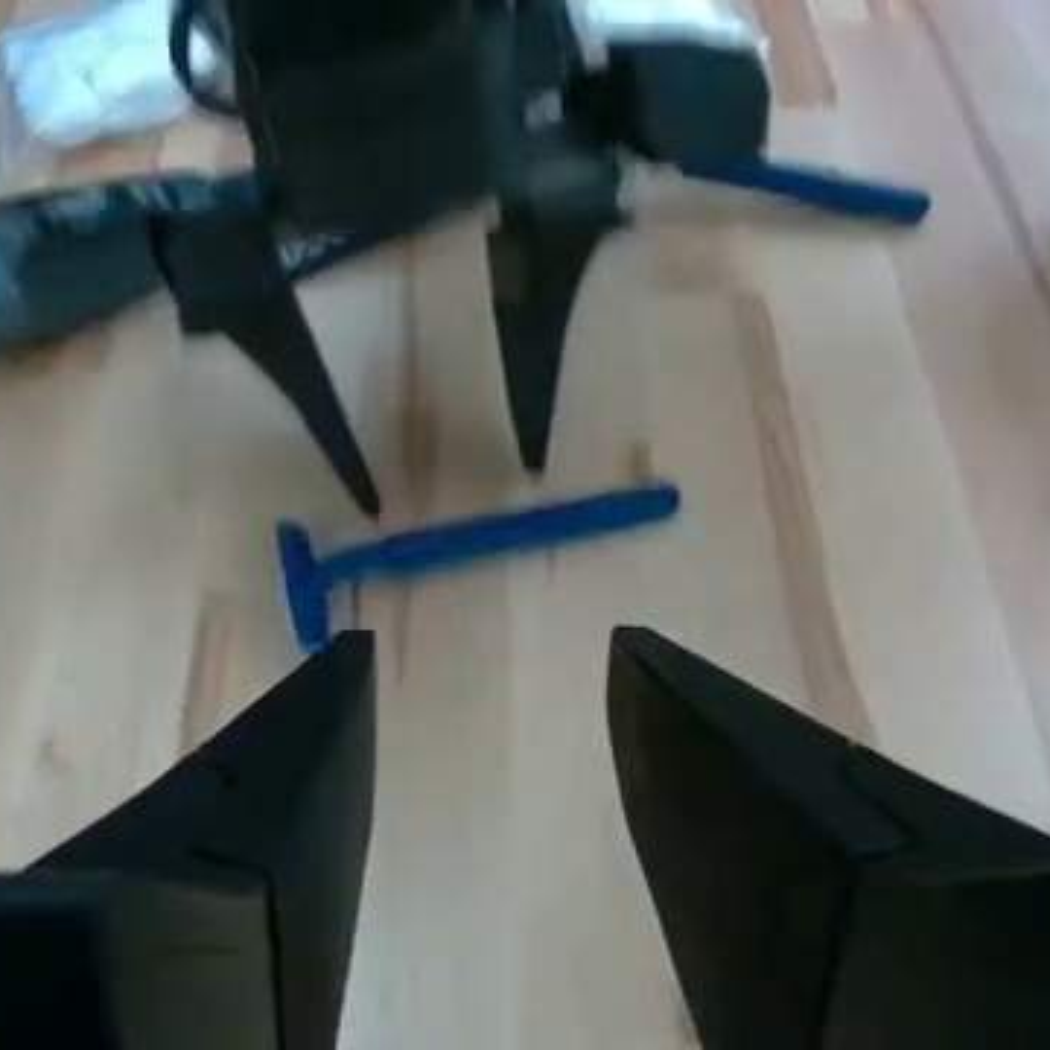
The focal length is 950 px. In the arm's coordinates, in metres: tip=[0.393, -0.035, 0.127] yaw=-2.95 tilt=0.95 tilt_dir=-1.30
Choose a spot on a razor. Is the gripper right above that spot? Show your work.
Razor: pixel (471, 541)
Spot straight below the gripper: (522, 916)
Offset right in the image ≈ -0.009 m
Offset up in the image ≈ 0.100 m
Image right, in the arm's axes = (cos(yaw), sin(yaw)) = (cos(-2.95), sin(-2.95)) = (-0.982, -0.190)
Image up, in the arm's axes = (-sin(yaw), cos(yaw)) = (0.190, -0.982)
Move = offset right * image right + offset up * image up = -0.009 * (-0.982, -0.190) + 0.100 * (0.190, -0.982) = (0.028, -0.096) m
Goal = tip + move = (0.393, -0.035) + (0.028, -0.096) = (0.421, -0.131) m
Distance to move = sqrt(0.028^2 + (-0.096)^2) = 0.100 m
Lined up (within 0.02 m)? 0.100 >= 0.02, so no
